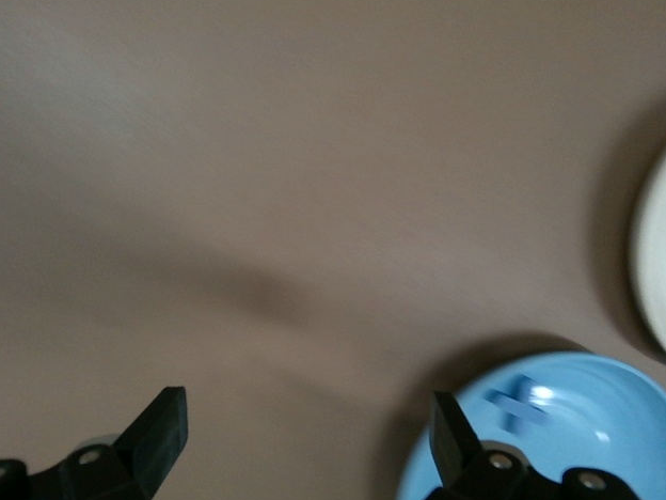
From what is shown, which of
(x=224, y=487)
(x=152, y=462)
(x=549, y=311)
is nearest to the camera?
(x=152, y=462)

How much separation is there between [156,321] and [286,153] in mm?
117

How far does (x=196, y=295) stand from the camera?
0.749 ft

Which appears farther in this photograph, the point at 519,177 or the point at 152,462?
the point at 519,177

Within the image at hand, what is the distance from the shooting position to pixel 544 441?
265 millimetres

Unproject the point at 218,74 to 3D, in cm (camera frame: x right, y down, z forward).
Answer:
(-6.1, -9.3, 22.0)

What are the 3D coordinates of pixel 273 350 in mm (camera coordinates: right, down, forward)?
(-34, 58, 238)

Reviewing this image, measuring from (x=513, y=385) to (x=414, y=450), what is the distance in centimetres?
7.4

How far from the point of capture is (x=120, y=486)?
3.41 inches

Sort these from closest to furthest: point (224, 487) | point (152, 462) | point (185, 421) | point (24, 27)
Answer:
1. point (152, 462)
2. point (185, 421)
3. point (24, 27)
4. point (224, 487)

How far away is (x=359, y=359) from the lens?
0.246 meters

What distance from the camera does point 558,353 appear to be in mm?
266

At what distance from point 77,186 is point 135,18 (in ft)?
0.299

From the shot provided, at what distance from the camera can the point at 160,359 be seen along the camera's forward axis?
22.8 cm

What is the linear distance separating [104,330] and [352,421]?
151 millimetres

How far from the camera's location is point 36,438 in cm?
22.2

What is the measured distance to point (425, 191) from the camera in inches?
9.58

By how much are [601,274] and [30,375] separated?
343 mm

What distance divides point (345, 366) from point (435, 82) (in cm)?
17.4

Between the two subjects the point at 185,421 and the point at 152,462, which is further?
the point at 185,421

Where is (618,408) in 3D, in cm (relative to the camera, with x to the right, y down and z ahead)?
(18.2, 10.1, 25.9)

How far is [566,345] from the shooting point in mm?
267
